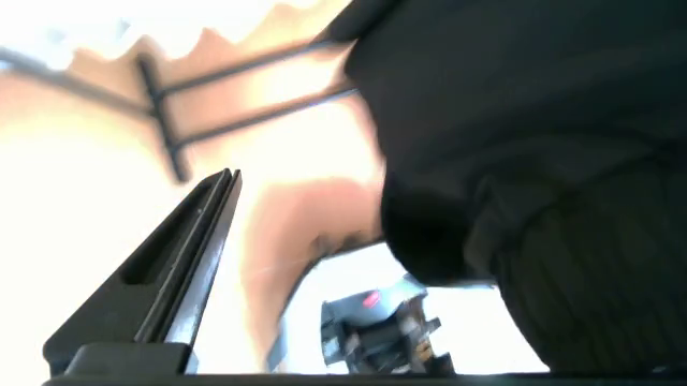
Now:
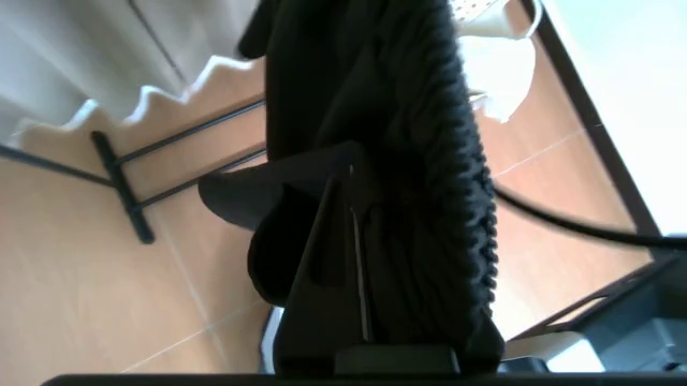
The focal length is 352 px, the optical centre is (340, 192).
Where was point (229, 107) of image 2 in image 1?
[284, 46]
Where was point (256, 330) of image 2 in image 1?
[281, 292]
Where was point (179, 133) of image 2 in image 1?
[227, 69]
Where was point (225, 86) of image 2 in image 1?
[283, 20]
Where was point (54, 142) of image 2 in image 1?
[98, 62]
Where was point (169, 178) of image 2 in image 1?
[211, 118]
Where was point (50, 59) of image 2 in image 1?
out of view
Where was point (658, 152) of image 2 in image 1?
out of view
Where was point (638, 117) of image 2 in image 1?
out of view
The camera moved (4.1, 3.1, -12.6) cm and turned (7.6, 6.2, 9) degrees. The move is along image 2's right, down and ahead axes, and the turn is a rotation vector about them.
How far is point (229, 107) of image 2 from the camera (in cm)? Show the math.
Same point in image 1: (284, 46)
Lens distortion: small
Without the rotation = (284, 46) rotated by (-7.6, -6.2, -9) degrees = (229, 108)
Parallax in y = 108 - 107 = 1 px, too small to triangulate
Depth by eye ≈ 123.0 cm
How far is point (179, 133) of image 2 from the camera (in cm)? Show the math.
Same point in image 1: (227, 69)
Lens distortion: small
Without the rotation = (227, 69) rotated by (-7.6, -6.2, -9) degrees = (173, 137)
Parallax in x = 173 - 179 = -6 px, too small to triangulate
Depth by eye ≈ 118.6 cm
